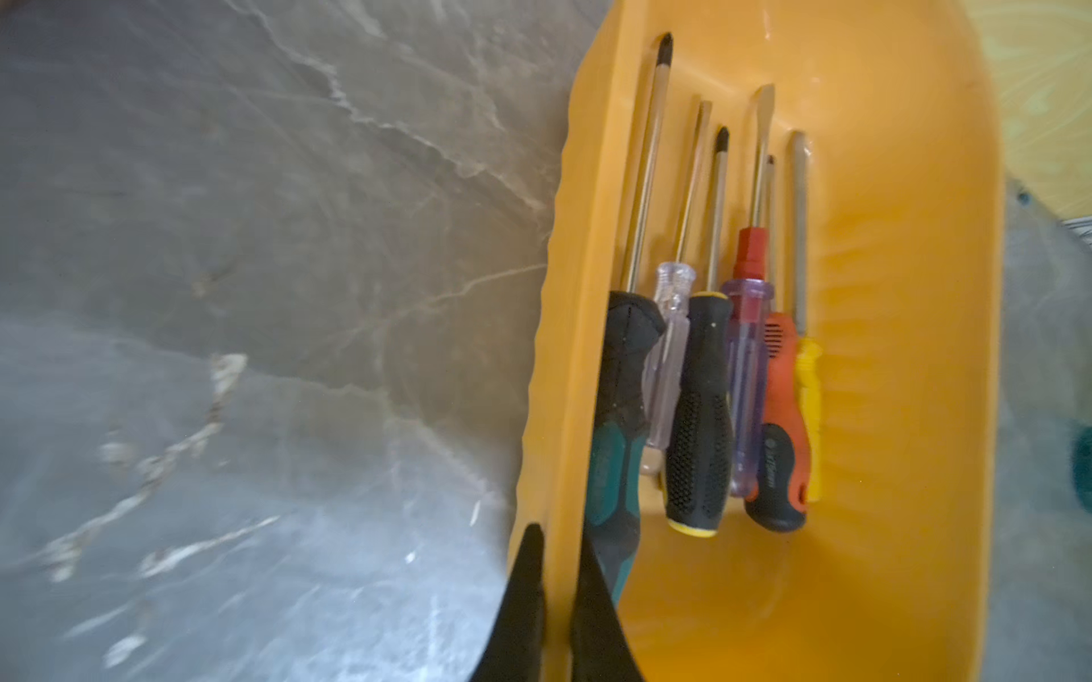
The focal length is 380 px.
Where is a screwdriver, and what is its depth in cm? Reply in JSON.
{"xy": [699, 450], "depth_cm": 14.0}
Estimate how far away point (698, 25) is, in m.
0.152
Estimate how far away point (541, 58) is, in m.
0.145
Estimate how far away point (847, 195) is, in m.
0.186
